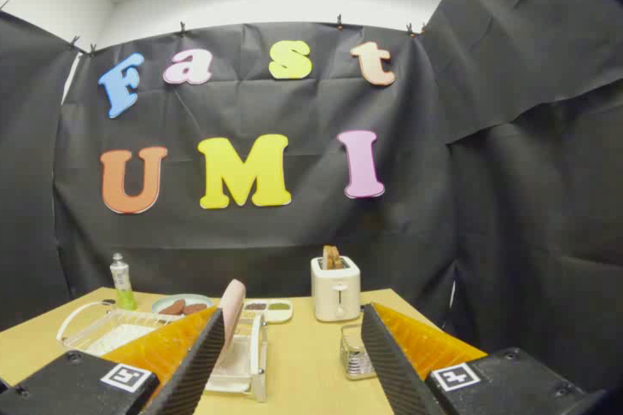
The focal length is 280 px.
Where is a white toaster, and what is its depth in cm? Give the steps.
Position in the image: (335, 287)
Endpoints: (311, 289), (359, 287)
Size in the image = √((359 - 311)² + (289 - 287)²) = 48 px
Real size ≈ 12.6 cm
Depth = focal length · real size / size in the image = 280 · 12.6 / 48 = 73.5 cm
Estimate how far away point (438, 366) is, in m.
0.072
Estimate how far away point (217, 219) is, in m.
1.008
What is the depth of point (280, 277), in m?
1.006
